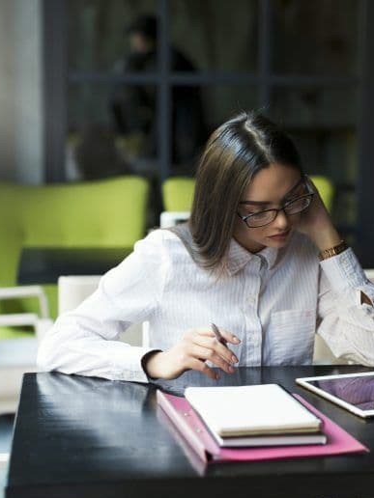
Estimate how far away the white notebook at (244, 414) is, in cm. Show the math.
Endpoints: (184, 390), (321, 428)
Real size: about 21.4 cm
Size in the image = sqrt((321 - 184)^2 + (428 - 390)^2) = 142 px
Focal length: about 930 px
Distance = focal length * real size / size in the image = 930 * 21.4 / 142 = 140.2 cm
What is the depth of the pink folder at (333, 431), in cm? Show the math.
Endpoints: (156, 391), (366, 450)
Real size: about 31.3 cm
Size in the image = sqrt((366 - 156)^2 + (450 - 391)^2) = 218 px
Distance = focal length * real size / size in the image = 930 * 31.3 / 218 = 133.5 cm
